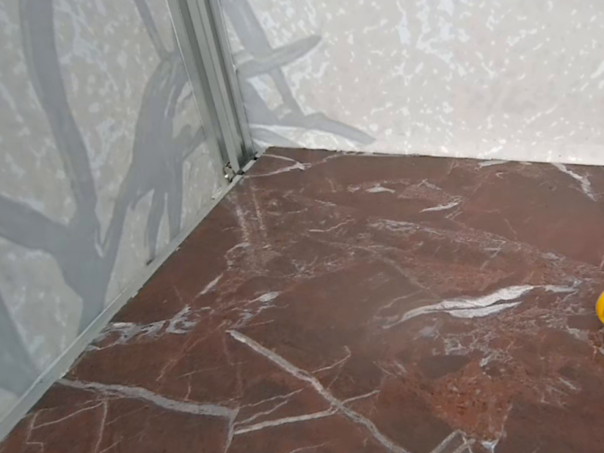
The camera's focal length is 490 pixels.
Question: how much farther is point 492,216 compared to point 232,399
I need it in centimeters. Round it.
Answer: About 9 centimeters

Question: Would you say point 232,361 is behind point 324,1, depth-wise, from the camera's view? (Y/N)
Answer: N

Question: Which is at less depth: point 233,451 or point 52,388?
Answer: Point 233,451

Question: Could you estimate how far point 78,452 is from the camera? I need it in centimeters. Round it.
Answer: About 27 centimeters

Question: I want to know how far point 78,452 is from point 232,361. I need it in centimeters. Round it.
Answer: About 8 centimeters

